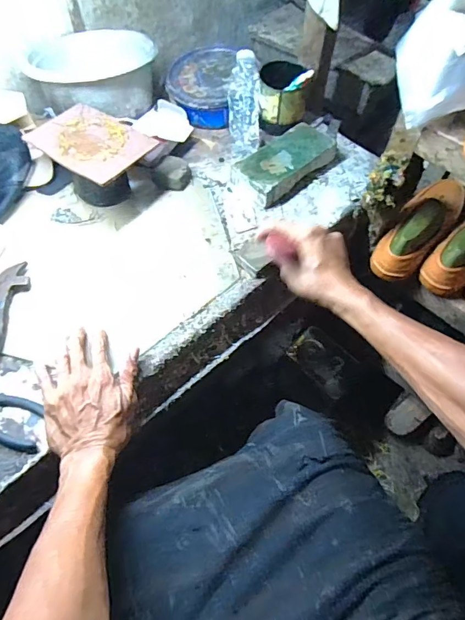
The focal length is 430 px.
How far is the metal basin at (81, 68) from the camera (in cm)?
80.4
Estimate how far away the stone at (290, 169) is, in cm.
75.8
